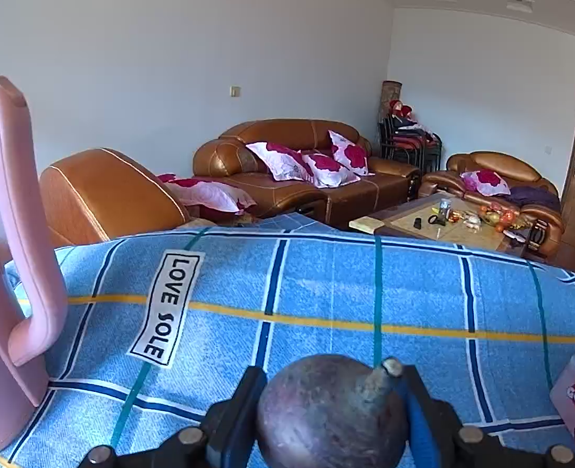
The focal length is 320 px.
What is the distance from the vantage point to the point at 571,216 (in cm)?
283.8

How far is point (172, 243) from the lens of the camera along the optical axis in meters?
0.263

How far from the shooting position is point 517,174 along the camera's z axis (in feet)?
9.384

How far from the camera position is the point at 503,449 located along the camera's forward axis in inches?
2.08

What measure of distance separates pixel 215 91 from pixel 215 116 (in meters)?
0.202

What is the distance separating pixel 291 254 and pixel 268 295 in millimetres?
41

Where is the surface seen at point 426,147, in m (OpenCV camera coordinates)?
(1.611, -1.087, 3.498)

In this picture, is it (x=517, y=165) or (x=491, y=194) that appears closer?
(x=491, y=194)

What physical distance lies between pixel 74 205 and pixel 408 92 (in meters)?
4.201

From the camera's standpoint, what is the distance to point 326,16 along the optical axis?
2.841 metres

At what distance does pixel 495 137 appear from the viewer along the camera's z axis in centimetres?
327.8

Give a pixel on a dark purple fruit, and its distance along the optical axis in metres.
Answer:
(332,427), 0.070 metres

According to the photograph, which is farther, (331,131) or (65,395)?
(331,131)

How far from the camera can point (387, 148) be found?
368.9 cm

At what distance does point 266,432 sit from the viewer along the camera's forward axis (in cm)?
7.7

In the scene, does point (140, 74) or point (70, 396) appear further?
point (140, 74)

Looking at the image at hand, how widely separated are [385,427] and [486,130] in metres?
4.296

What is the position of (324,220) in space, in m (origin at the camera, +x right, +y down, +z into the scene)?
(0.238, -0.090, 2.081)
